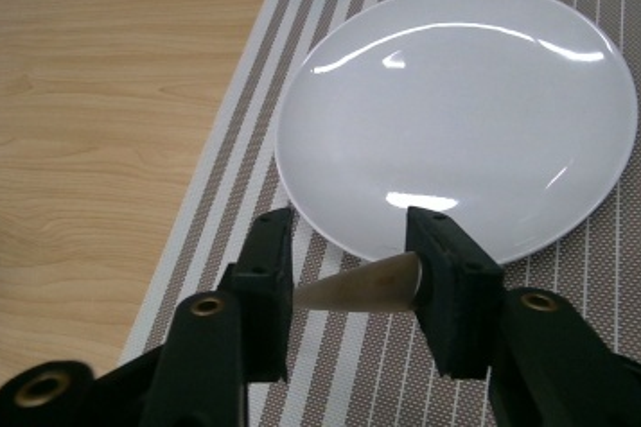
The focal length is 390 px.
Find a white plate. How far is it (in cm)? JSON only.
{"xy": [458, 113], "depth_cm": 24.4}
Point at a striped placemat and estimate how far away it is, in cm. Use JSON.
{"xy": [620, 266], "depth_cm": 19.0}
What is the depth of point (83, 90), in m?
0.37
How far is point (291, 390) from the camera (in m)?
0.21
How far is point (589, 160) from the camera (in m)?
0.20
